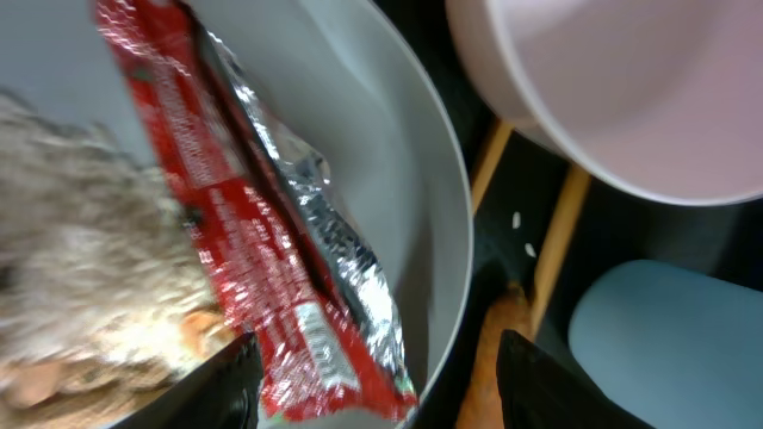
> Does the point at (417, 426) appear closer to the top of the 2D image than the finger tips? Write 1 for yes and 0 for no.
0
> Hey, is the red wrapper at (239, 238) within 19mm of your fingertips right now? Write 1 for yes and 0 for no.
0
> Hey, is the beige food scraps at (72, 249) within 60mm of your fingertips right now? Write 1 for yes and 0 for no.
0
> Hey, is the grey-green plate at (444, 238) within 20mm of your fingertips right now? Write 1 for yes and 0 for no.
0
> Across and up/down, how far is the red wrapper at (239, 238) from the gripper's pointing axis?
37mm to the left, 21mm up
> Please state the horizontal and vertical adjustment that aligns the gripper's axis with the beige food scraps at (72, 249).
80mm to the left, 20mm up
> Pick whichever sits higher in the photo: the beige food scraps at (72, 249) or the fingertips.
the beige food scraps at (72, 249)
